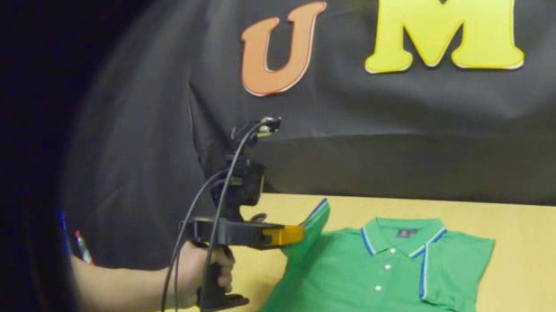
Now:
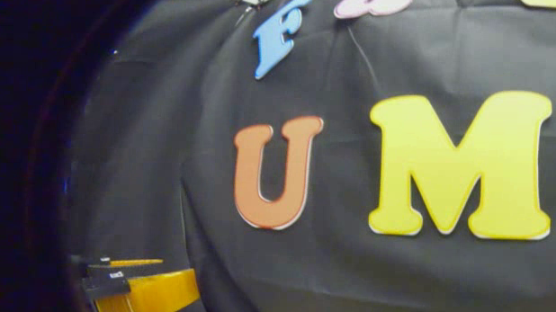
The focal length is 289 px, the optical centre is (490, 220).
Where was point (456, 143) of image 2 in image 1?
[443, 1]
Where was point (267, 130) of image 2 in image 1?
[273, 21]
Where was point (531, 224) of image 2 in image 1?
[506, 56]
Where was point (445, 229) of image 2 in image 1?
[432, 63]
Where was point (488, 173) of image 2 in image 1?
[469, 19]
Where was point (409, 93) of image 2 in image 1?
out of view
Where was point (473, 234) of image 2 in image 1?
[456, 65]
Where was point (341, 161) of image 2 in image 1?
[342, 27]
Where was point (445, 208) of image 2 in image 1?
[432, 46]
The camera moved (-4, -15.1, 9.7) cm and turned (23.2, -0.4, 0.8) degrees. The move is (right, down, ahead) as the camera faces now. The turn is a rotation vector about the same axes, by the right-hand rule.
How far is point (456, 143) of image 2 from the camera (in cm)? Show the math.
Same point in image 1: (443, 1)
Lens distortion: too large to triangulate
Depth by eye ≈ 51.5 cm
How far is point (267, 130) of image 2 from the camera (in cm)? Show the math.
Same point in image 1: (273, 21)
Lens distortion: too large to triangulate
Depth by eye ≈ 50.4 cm
